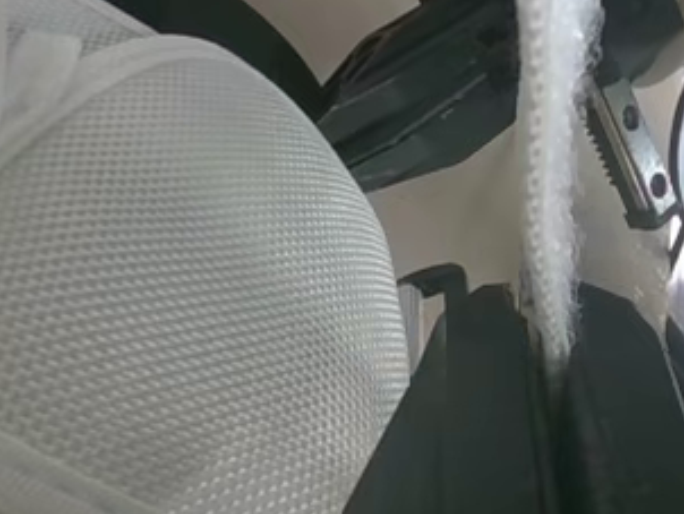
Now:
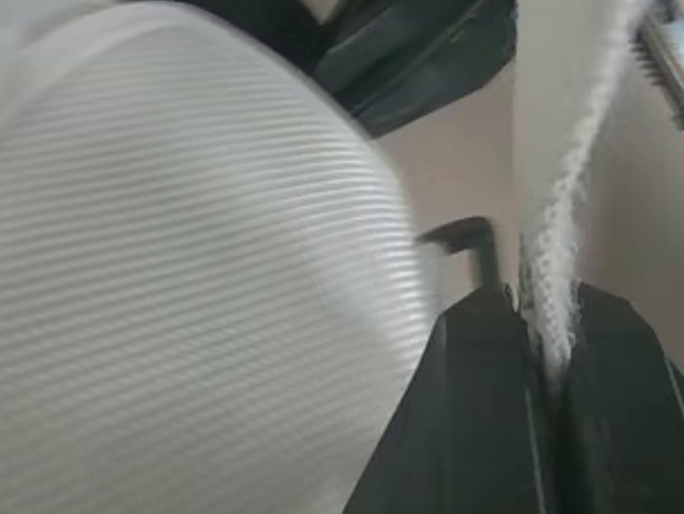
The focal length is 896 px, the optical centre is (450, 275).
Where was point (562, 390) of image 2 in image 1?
on the gripper
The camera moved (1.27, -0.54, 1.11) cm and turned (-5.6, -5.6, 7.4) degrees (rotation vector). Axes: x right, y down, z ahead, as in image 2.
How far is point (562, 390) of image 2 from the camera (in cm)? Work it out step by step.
Same point in image 1: it moves with the camera, so can't triangulate
Estimated depth: about 7.4 cm
